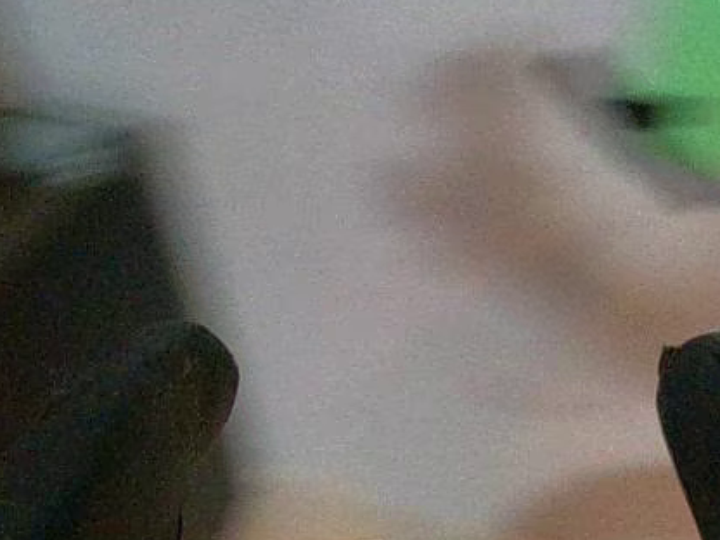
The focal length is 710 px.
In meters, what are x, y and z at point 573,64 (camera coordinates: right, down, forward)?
(0.119, -0.114, 0.393)

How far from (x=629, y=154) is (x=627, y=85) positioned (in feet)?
0.15

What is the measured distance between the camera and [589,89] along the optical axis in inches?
15.69

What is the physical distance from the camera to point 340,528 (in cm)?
84.3

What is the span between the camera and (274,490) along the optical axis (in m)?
0.87

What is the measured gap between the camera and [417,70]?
432 millimetres

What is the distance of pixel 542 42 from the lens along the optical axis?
1.283 feet

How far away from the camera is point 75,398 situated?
7.3 centimetres

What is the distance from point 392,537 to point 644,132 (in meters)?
0.60

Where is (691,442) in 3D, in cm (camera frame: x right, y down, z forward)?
(4.3, 2.2, 8.9)

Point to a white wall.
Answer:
(327, 156)

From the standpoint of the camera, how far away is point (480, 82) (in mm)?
422

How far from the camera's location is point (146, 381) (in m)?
0.08
